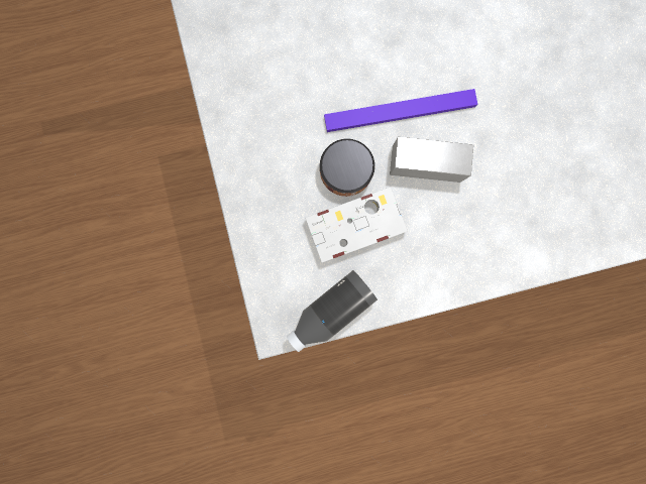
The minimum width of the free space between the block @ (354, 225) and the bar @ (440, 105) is 109 millimeters.
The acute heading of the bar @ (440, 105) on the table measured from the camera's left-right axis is 10 deg.
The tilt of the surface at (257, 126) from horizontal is 0 deg.
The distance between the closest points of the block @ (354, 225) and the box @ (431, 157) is 23 millimeters.
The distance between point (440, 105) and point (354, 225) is 239 millimeters.
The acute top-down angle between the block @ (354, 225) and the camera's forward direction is 69 deg.
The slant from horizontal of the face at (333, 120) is 0 deg.
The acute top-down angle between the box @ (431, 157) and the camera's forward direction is 85 deg.
